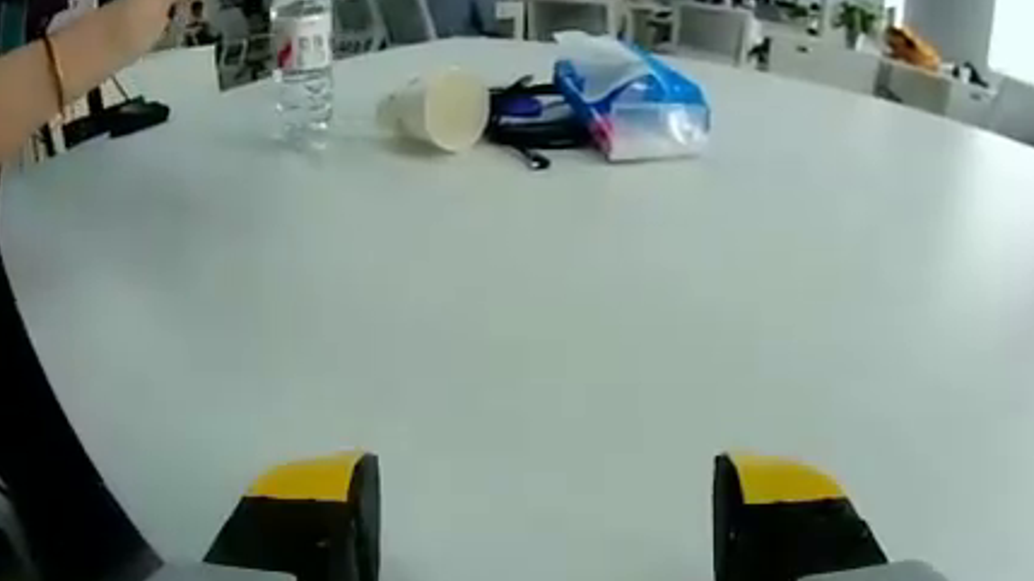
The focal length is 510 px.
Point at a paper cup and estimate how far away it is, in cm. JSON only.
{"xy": [439, 109], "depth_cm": 41.3}
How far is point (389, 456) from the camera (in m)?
0.162
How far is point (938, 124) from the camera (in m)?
0.761
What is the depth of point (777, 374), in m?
0.199
